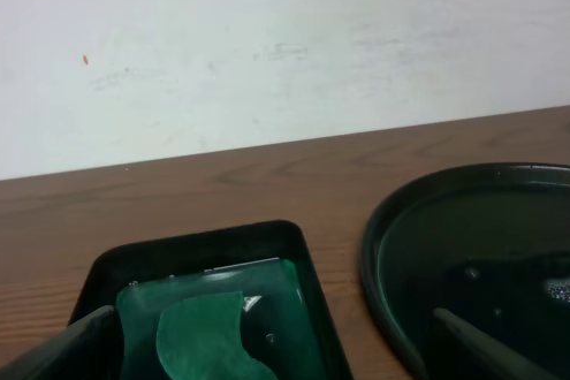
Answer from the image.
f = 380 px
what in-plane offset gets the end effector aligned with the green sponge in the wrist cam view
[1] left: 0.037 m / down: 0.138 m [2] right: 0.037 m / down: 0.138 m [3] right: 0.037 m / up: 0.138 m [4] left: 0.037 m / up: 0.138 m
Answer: 1
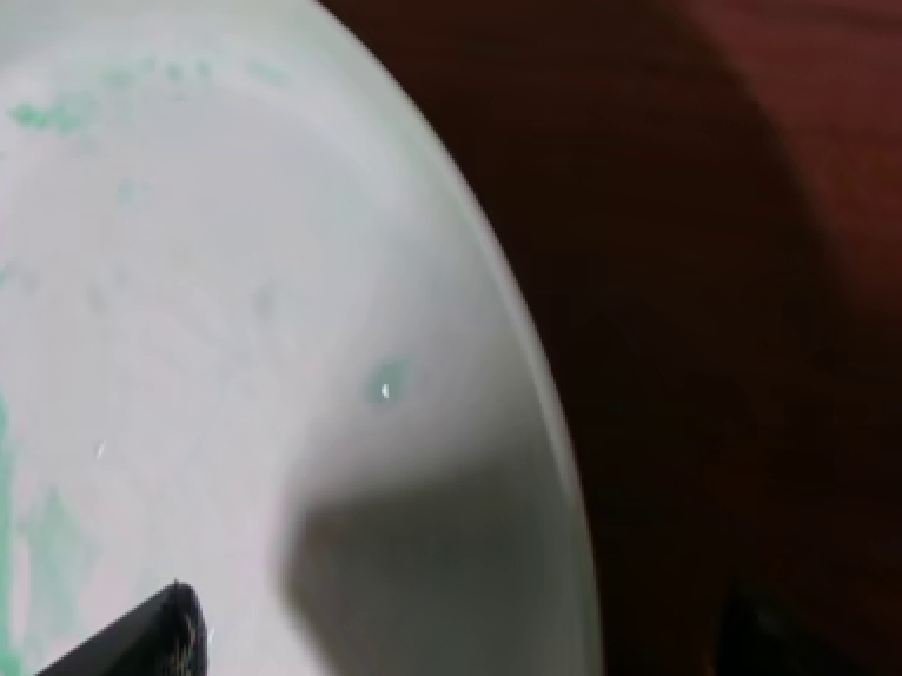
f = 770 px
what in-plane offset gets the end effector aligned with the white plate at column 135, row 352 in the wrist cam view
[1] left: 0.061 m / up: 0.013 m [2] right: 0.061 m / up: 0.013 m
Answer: 1
